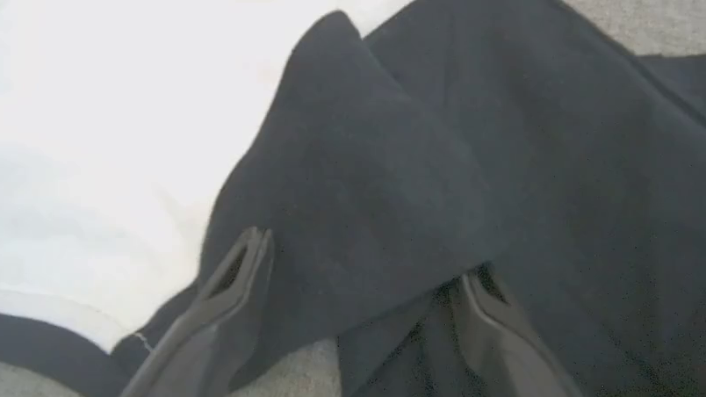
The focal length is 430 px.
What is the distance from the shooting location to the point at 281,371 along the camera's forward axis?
0.359 ft

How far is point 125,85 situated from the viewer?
0.503 feet

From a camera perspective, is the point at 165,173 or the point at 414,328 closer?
the point at 414,328

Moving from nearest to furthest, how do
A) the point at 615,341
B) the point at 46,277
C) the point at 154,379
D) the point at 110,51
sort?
the point at 154,379
the point at 615,341
the point at 46,277
the point at 110,51

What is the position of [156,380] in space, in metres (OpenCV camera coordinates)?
(-0.030, 0.028, 0.064)

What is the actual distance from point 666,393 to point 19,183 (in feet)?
0.642

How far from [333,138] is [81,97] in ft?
0.345

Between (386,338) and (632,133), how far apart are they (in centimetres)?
7.6

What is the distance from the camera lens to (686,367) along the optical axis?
91 mm

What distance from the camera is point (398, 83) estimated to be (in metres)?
0.121

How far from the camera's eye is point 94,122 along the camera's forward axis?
0.149 metres

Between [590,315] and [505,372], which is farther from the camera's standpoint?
[590,315]

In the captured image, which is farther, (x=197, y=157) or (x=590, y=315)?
(x=197, y=157)

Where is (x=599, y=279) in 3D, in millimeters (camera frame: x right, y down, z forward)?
(58, 19, 103)

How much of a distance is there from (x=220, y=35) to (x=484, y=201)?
0.348ft

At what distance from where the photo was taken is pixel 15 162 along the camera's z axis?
14.8 centimetres

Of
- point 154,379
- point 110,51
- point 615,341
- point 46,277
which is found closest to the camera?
point 154,379

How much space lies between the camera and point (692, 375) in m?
0.090

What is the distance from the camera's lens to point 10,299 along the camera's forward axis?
130 millimetres

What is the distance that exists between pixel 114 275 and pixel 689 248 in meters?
0.148

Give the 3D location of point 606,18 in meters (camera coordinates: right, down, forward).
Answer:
(0.080, -0.057, 0.137)

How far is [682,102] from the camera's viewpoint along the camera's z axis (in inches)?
4.30

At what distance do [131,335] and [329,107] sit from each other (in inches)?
3.32
